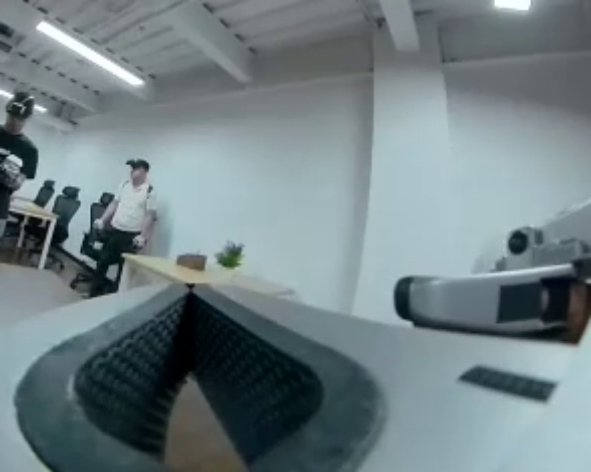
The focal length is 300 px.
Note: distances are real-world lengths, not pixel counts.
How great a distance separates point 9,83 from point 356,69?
17.690 feet

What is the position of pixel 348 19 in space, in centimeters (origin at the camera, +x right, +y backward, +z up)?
(58.1, -224.8, 176.1)

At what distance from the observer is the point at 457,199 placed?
2.25 m

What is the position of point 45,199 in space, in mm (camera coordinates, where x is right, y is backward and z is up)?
(-3738, -3638, 312)

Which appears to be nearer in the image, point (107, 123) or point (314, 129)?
point (314, 129)

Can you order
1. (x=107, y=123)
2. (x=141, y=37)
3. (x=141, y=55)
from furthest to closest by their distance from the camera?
(x=107, y=123) → (x=141, y=55) → (x=141, y=37)

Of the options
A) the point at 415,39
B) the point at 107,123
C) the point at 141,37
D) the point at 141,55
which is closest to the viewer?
the point at 415,39

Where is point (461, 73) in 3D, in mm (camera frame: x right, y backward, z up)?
(1383, -2203, 1138)

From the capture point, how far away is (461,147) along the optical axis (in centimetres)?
222.7

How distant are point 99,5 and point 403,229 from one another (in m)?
3.27

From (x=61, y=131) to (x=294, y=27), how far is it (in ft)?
14.71

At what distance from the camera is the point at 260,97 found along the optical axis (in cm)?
284.6

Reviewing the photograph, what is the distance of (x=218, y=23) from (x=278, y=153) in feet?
4.41

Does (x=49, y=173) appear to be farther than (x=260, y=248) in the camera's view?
Yes

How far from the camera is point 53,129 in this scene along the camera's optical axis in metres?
3.91

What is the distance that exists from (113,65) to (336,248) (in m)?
2.55

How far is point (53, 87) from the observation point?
327.3cm

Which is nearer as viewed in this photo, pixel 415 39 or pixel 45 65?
pixel 415 39

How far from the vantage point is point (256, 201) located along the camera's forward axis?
9.328 ft

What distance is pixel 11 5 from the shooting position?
150.3 cm

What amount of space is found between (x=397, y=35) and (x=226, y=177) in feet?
6.46

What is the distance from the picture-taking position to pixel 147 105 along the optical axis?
11.259 ft

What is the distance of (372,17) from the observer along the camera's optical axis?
2151mm
